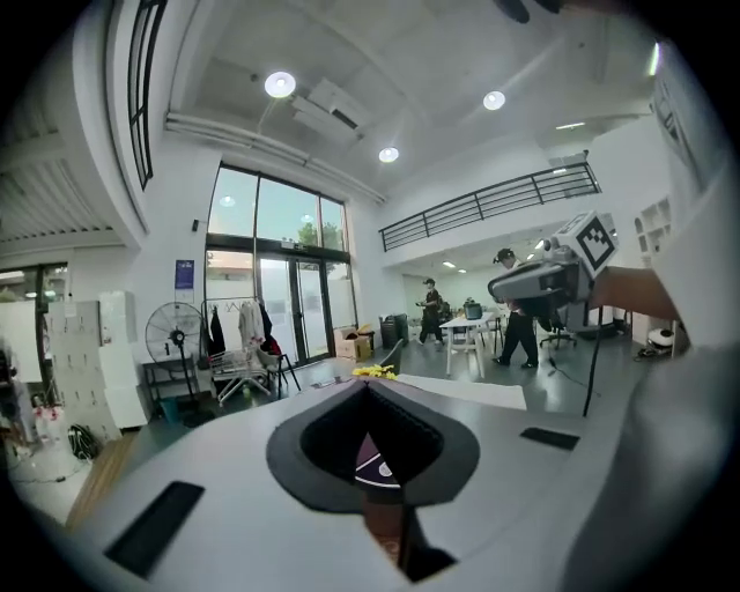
The estimated depth of the surface at column 248, row 231 from the camera is 295 centimetres.
The surface at column 249, row 238 sits 293 centimetres from the camera.
A straight line from the surface at column 249, row 238 to the surface at column 375, row 297 would be 358 centimetres long.
Measured from the camera, the surface at column 464, row 242 is 402 centimetres away.
The surface at column 312, row 251 sits 400 centimetres from the camera.
The surface at column 363, row 231 has a depth from the camera of 518 centimetres.
